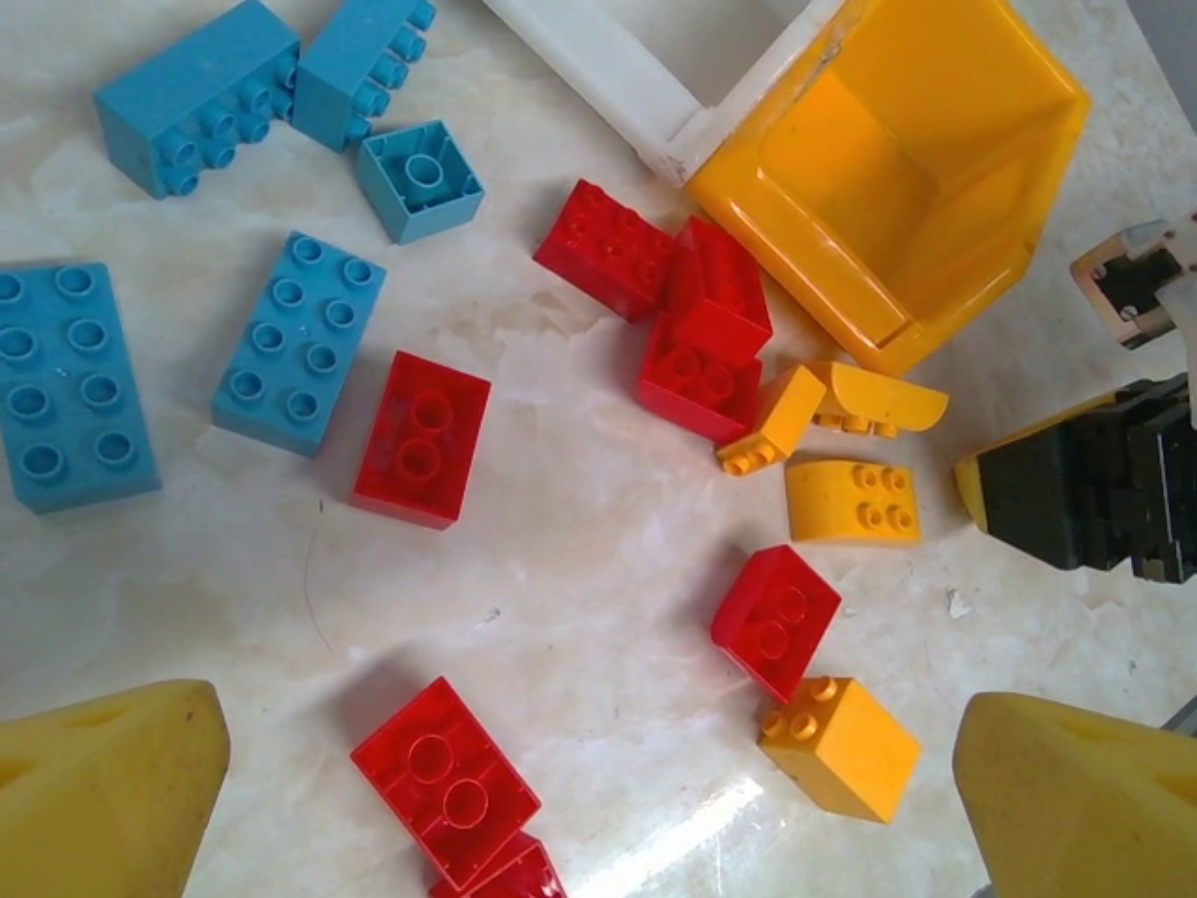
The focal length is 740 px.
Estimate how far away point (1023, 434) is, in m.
0.303
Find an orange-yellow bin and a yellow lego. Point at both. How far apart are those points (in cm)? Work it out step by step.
Orange-yellow bin: pixel (891, 178), depth ≈ 39.4 cm
Yellow lego: pixel (836, 743), depth ≈ 24.7 cm
Difference in the image plane ≈ 25.9 cm
Depth difference = 39.4 − 24.7 = 14.7 cm
Straight-line distance = √(difference in the image plane² + depth difference²) = √(25.9² + 14.7²) = 29.8 cm
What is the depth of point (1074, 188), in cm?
47.5
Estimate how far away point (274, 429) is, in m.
0.215
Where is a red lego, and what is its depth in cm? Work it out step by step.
Location: (414, 476)
Edges: (400, 518), (448, 369)
Apparent span = √((448 − 400)² + (518 − 369)²) = 157 px
Actual span ≈ 5.0 cm
Depth = focal length × actual span / apparent span = 740 × 5.0 / 157 = 23.6 cm
